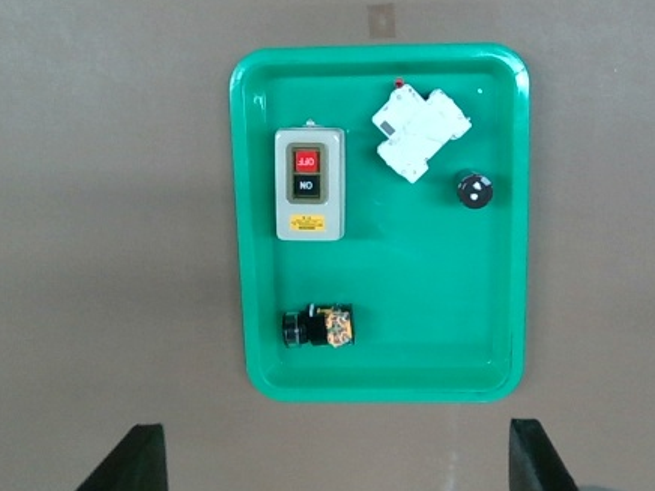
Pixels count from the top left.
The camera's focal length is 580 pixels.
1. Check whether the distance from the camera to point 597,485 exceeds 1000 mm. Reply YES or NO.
NO
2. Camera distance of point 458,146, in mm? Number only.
526
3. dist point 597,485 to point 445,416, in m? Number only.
0.174
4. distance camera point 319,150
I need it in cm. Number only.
49.4
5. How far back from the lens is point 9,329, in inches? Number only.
24.8
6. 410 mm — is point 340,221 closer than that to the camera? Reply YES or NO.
NO
